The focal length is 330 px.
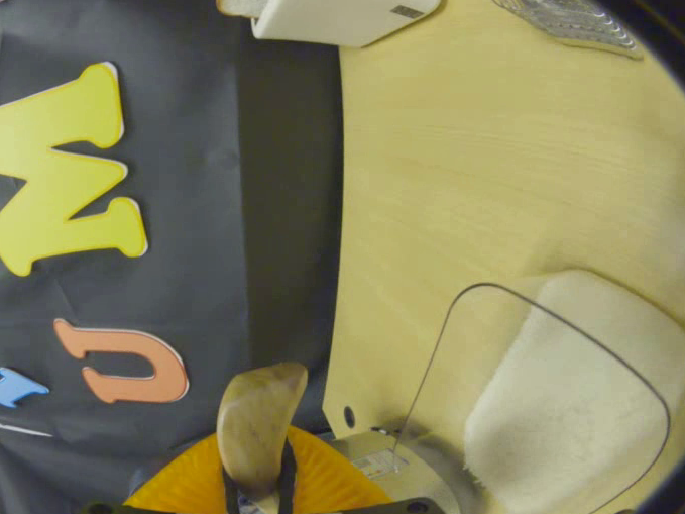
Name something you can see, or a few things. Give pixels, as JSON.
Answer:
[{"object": "clear rice container", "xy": [564, 400]}]

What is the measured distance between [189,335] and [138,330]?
111mm

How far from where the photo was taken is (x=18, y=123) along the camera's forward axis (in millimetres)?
278

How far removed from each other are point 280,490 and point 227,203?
1.654 feet

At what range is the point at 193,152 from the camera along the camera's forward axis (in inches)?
17.65

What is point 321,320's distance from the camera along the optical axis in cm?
77.1

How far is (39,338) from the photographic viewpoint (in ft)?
1.612

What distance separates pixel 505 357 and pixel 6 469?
1.224m

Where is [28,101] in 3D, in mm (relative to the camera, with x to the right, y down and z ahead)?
(-411, -297, 269)

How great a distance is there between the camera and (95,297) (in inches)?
19.86

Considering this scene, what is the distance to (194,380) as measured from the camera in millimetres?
704

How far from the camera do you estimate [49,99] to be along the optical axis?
0.288 m

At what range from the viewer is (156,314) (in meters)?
0.574

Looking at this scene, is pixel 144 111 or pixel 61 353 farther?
pixel 61 353

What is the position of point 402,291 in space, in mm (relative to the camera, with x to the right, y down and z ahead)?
(88, 53, 481)

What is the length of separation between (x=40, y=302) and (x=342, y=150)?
68.3 centimetres

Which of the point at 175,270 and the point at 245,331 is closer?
the point at 175,270
